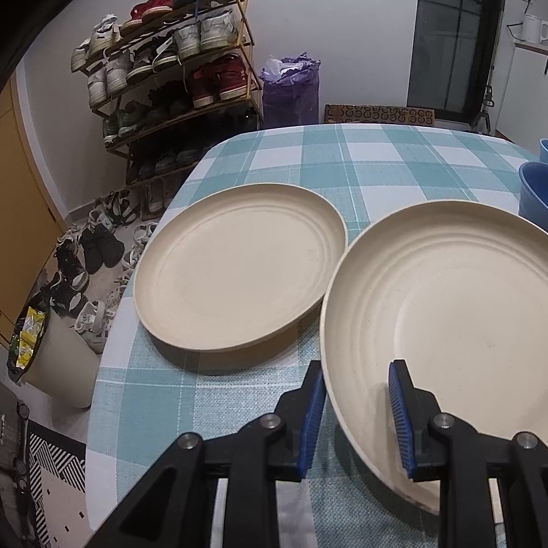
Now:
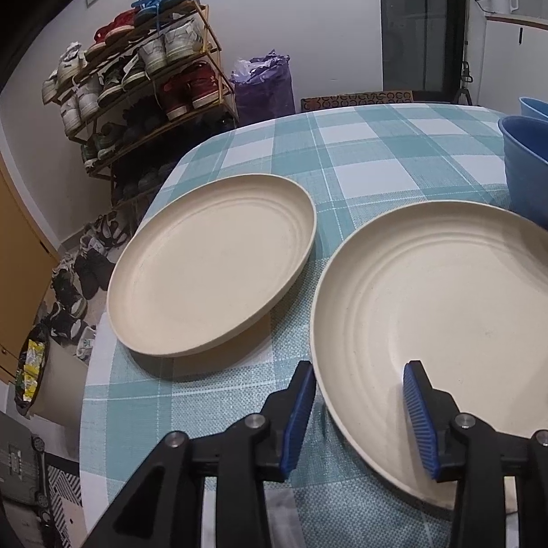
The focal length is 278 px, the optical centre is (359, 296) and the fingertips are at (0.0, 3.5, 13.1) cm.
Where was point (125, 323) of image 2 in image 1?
[150, 311]
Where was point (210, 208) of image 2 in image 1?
[240, 210]
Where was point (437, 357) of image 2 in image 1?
[440, 362]
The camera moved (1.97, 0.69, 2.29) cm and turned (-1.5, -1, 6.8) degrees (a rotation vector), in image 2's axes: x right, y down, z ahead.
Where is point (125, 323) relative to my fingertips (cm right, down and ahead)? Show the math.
Match in image 1: (150, 311)
Lens distortion: too large to triangulate
Depth ≈ 16.0 cm
Right of the camera ≈ -18.4 cm
Down from the camera ≈ 2.1 cm
From the fingertips = (right, down, depth) - fingertips = (-18.4, 2.1, 16.0) - (0.0, 3.5, 13.1) = (-18.4, -1.4, 2.9) cm
Between the fingers? no
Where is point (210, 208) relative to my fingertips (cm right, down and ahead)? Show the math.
Match in image 1: (240, 210)
Lens distortion: too large to triangulate
Depth ≈ 24.7 cm
Right of the camera ≈ -15.4 cm
Down from the camera ≈ -9.1 cm
From the fingertips = (right, down, depth) - fingertips = (-15.4, -9.1, 24.7) - (0.0, 3.5, 13.1) = (-15.4, -12.6, 11.6) cm
Between the fingers? no
